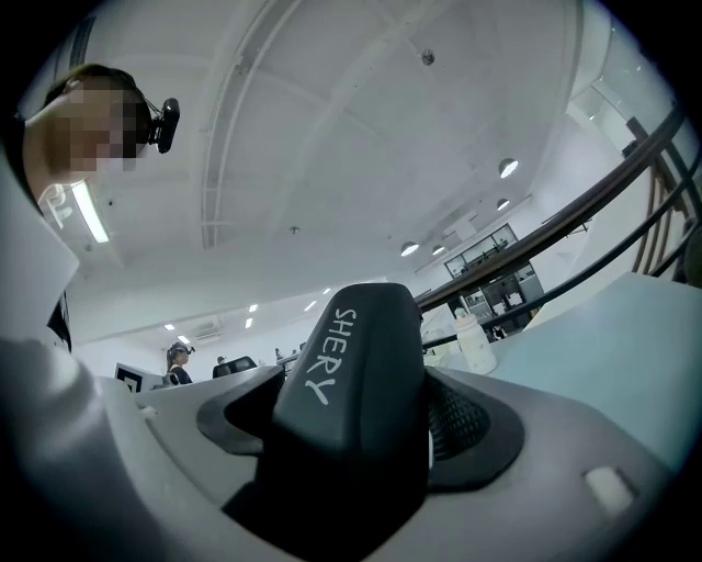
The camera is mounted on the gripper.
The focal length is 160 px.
What's the as-the-crow-flies distance from the spot at pixel (354, 156) to the spot at pixel (245, 190) (m)?
Answer: Around 1.99 m.
Where in the image can you see a white bottle?
Answer: (474, 343)
